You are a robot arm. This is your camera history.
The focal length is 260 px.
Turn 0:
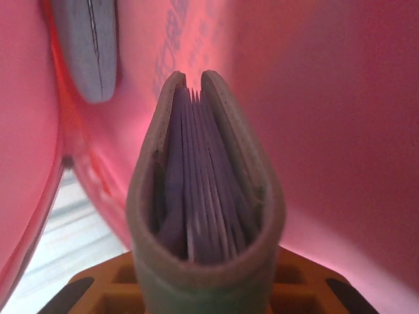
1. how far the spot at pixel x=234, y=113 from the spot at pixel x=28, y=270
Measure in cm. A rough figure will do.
They're about 71 centimeters apart.
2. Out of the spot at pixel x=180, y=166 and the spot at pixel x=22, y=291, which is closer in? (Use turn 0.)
The spot at pixel x=180, y=166 is closest.
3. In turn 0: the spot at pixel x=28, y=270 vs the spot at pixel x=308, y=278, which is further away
The spot at pixel x=28, y=270 is further.
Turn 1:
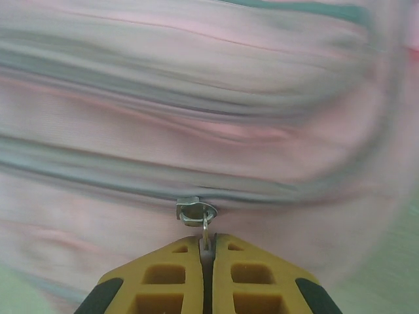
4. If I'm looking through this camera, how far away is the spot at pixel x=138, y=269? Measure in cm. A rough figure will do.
Looks like 7 centimeters.
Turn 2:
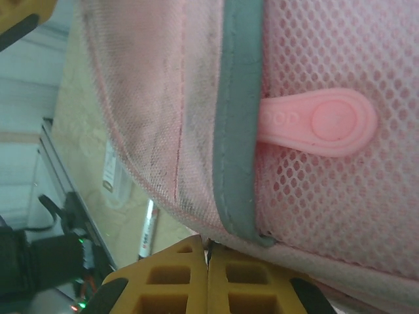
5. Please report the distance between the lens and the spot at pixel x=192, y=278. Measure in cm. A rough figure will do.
Somewhere near 6 centimeters.
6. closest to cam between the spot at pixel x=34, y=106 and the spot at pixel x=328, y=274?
Pretty sure it's the spot at pixel x=328, y=274.
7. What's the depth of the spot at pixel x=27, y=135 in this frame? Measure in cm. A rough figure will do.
50 centimeters from the camera.
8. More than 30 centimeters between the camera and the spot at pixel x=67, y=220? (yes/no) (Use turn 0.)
yes
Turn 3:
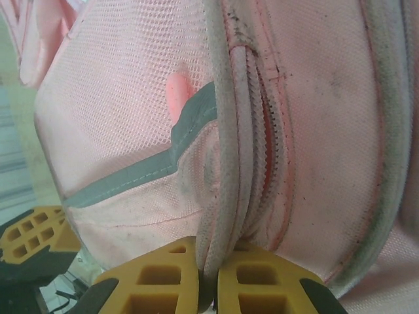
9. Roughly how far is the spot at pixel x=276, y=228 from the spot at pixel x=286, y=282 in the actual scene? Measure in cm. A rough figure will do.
About 3 centimeters, straight-line.
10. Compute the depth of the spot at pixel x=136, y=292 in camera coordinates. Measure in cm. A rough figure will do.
Approximately 6 centimeters.
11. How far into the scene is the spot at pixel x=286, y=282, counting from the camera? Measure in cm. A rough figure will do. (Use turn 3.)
Somewhere near 6 centimeters.
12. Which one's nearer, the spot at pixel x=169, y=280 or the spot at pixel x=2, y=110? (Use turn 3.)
That's the spot at pixel x=169, y=280.
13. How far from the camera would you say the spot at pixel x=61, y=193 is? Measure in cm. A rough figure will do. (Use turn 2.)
About 44 centimeters from the camera.
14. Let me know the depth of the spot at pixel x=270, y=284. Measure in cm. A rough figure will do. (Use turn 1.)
About 6 centimeters.
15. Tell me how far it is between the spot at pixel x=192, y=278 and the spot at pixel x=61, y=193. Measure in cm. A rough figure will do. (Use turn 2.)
Roughly 46 centimeters in a straight line.
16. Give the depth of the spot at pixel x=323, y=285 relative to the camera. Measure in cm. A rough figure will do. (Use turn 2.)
The camera is 7 centimeters from the spot at pixel x=323, y=285.
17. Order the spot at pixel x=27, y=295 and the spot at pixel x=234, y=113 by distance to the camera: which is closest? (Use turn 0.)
The nearer one is the spot at pixel x=234, y=113.
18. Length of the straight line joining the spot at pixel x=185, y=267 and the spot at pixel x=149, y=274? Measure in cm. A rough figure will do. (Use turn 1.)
Estimated: 1 centimeter.
